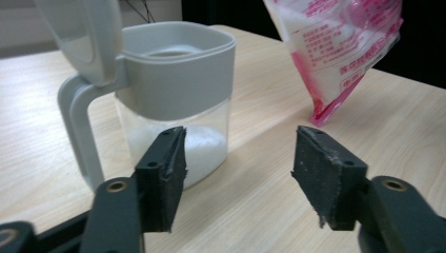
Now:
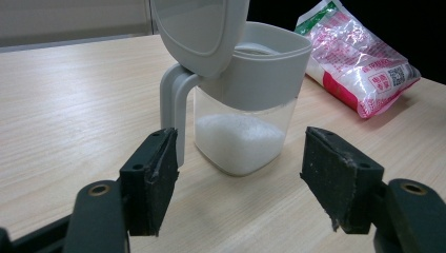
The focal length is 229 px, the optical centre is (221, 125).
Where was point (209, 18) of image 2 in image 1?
[79, 16]
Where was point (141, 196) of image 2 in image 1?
on the gripper
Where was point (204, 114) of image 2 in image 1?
[129, 127]
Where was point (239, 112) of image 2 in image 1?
[159, 122]
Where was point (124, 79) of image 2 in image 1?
hidden
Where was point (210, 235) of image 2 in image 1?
out of view
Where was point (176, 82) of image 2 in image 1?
[73, 95]
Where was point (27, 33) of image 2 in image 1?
out of view
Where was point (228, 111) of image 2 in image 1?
[148, 122]
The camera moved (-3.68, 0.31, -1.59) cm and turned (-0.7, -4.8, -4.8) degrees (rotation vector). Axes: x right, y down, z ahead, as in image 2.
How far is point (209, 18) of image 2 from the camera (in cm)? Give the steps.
In image 1: (79, 16)
Lens distortion: small
Without the rotation = (79, 16) rotated by (0.7, 4.8, 4.8) degrees = (113, 7)
Disparity in x = 113 - 209 = -96 px
Pixels from centre = 113 - 221 = -108 px
Depth = (focal length * move right - pixels from centre * move ahead) / disparity = (229 * (-3.68) - (-108) * (-1.59)) / (-96) = (-842.72 - 171.72) / (-96) = -1014.44 / (-96) = 10.6 cm
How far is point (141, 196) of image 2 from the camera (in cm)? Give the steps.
In image 1: it moves with the camera, so can't triangulate
Depth by eye ~ 6.8 cm
